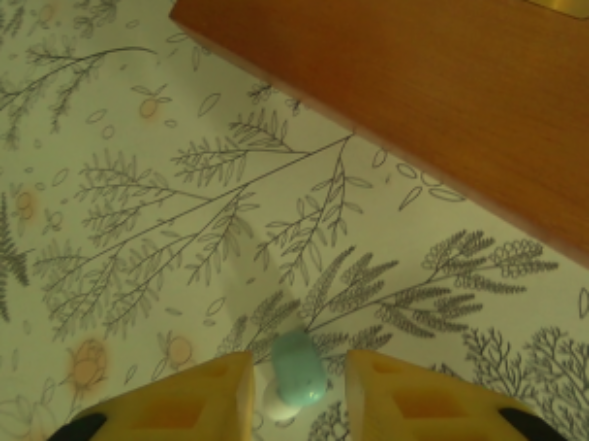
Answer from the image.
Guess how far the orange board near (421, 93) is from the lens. Around 4.2in.
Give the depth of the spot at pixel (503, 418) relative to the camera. 2.4in.
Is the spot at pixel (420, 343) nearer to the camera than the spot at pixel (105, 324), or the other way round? The spot at pixel (420, 343) is the nearer one.
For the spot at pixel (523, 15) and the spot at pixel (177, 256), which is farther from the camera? The spot at pixel (177, 256), by depth.
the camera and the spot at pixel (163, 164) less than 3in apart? no
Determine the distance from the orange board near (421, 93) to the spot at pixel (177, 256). Roughly 4.0in in a straight line.
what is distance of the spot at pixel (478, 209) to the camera 4.4in or so.
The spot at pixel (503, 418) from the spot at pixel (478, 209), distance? Close to 2.6in.
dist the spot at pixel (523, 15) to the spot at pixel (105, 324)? Straight line: 6.9in.
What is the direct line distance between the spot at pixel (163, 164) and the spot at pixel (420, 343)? Close to 4.5in.
